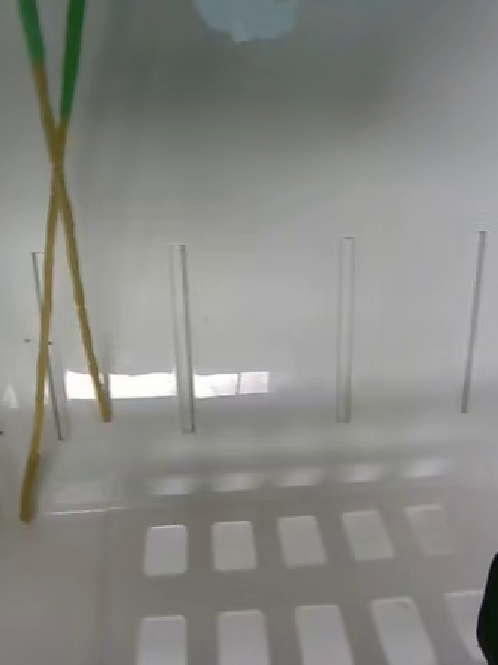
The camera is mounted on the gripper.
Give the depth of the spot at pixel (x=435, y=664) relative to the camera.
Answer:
187 millimetres
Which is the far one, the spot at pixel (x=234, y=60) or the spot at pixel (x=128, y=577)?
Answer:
the spot at pixel (x=128, y=577)
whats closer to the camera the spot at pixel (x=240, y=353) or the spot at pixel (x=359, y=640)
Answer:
the spot at pixel (x=359, y=640)
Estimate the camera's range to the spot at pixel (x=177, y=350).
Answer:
224 millimetres
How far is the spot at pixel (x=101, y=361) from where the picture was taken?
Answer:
223 millimetres
